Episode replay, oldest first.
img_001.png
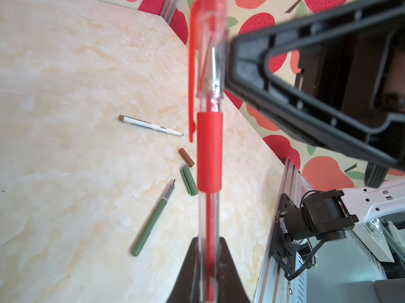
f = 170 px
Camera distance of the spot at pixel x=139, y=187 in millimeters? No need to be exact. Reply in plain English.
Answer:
Measured from the camera, the spot at pixel x=139, y=187 is 275 mm away.
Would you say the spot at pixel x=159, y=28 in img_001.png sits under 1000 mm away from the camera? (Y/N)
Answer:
Y
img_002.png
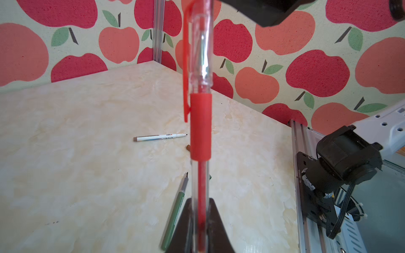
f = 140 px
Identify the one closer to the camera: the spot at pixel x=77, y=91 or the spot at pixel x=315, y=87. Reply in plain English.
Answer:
Of the spot at pixel x=77, y=91 and the spot at pixel x=315, y=87, the camera is closer to the spot at pixel x=77, y=91.
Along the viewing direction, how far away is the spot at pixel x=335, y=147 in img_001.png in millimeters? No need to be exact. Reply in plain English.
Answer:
The camera sees the spot at pixel x=335, y=147 in img_001.png at a depth of 78 mm.
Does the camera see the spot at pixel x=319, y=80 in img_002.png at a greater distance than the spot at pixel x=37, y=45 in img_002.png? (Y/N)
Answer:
Y
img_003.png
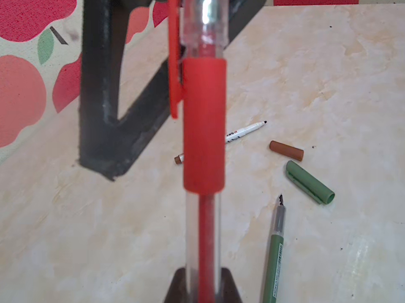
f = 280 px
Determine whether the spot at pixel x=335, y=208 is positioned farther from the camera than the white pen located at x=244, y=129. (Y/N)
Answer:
N
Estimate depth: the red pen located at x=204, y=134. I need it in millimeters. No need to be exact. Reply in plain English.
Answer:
The estimated depth of the red pen located at x=204, y=134 from the camera is 61 mm.
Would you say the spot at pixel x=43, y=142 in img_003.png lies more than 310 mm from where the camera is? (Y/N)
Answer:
Y
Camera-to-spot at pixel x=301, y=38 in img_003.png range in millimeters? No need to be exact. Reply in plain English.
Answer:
The spot at pixel x=301, y=38 in img_003.png lies at roughly 489 mm from the camera.
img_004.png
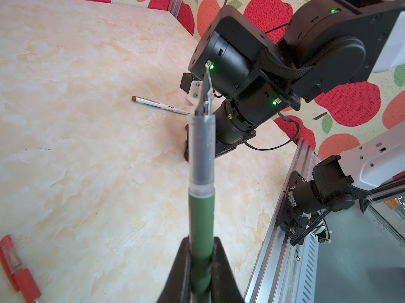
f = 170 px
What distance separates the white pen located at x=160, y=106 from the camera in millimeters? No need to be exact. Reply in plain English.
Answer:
The depth at the white pen located at x=160, y=106 is 376 mm.
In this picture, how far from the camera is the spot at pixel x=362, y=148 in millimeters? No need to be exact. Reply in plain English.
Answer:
The spot at pixel x=362, y=148 is at a depth of 308 mm.
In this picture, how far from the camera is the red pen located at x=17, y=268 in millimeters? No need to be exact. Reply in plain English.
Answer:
From the lens, the red pen located at x=17, y=268 is about 168 mm away.
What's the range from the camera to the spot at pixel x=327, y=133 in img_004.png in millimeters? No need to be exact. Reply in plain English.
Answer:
The spot at pixel x=327, y=133 in img_004.png is at a depth of 614 mm.
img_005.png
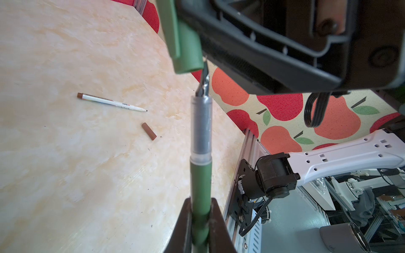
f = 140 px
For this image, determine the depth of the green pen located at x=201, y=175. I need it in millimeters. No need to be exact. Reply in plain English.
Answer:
The picture puts the green pen located at x=201, y=175 at a depth of 72 mm.
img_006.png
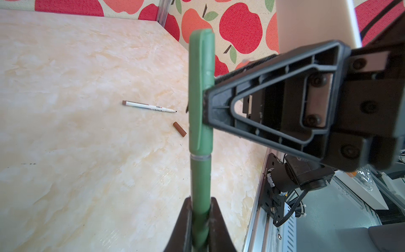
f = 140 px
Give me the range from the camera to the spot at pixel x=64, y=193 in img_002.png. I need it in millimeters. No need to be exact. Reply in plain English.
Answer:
The distance between the camera and the spot at pixel x=64, y=193 in img_002.png comes out to 226 mm.
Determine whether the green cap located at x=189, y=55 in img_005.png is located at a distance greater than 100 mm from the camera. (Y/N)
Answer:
N
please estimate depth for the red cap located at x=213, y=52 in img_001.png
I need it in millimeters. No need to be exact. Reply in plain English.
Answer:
The distance between the lens and the red cap located at x=213, y=52 in img_001.png is 60 mm.
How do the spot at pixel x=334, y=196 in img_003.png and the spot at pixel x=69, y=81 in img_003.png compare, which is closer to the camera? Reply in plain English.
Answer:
In the comparison between the spot at pixel x=334, y=196 in img_003.png and the spot at pixel x=69, y=81 in img_003.png, the closer to the camera is the spot at pixel x=334, y=196 in img_003.png.
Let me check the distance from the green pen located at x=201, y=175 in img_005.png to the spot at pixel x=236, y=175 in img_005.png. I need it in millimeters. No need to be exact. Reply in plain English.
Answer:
As the crow flies, the green pen located at x=201, y=175 in img_005.png to the spot at pixel x=236, y=175 in img_005.png is 400 mm.
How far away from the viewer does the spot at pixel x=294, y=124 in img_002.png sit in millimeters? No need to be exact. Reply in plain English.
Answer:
The spot at pixel x=294, y=124 in img_002.png has a depth from the camera of 590 mm.
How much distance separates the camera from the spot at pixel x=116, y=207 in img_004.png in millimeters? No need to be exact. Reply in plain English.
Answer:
Seen from the camera, the spot at pixel x=116, y=207 in img_004.png lies at a depth of 243 mm.
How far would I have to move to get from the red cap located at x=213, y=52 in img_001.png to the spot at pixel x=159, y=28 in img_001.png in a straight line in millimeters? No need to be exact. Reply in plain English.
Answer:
distance from the red cap located at x=213, y=52 in img_001.png to the spot at pixel x=159, y=28 in img_001.png is roughly 651 mm
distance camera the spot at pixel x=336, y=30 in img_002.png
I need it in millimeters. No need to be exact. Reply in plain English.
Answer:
The spot at pixel x=336, y=30 in img_002.png appears at a camera distance of 442 mm.
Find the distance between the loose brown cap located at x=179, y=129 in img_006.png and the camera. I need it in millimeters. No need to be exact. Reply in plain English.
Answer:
The loose brown cap located at x=179, y=129 in img_006.png is at a depth of 355 mm.
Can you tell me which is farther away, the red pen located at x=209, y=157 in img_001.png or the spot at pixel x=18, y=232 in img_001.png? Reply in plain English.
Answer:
Given the red pen located at x=209, y=157 in img_001.png and the spot at pixel x=18, y=232 in img_001.png, the farther one from the lens is the spot at pixel x=18, y=232 in img_001.png.
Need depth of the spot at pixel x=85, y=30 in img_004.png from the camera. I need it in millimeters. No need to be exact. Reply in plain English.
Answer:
Along the camera's viewing axis, the spot at pixel x=85, y=30 in img_004.png is 392 mm out.
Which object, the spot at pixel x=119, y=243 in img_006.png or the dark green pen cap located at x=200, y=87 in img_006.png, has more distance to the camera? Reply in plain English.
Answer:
Between the spot at pixel x=119, y=243 in img_006.png and the dark green pen cap located at x=200, y=87 in img_006.png, the object deeper in the scene is the spot at pixel x=119, y=243 in img_006.png.
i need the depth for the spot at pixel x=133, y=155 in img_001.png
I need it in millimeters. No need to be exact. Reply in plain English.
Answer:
The z-distance from the camera to the spot at pixel x=133, y=155 in img_001.png is 295 mm.
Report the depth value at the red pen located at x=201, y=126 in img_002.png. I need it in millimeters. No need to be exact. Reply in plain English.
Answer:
The range from the camera to the red pen located at x=201, y=126 in img_002.png is 64 mm.
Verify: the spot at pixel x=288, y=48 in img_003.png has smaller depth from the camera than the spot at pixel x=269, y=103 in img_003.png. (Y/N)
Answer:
N
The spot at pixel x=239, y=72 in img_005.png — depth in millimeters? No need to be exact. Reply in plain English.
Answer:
The spot at pixel x=239, y=72 in img_005.png has a depth from the camera of 81 mm.
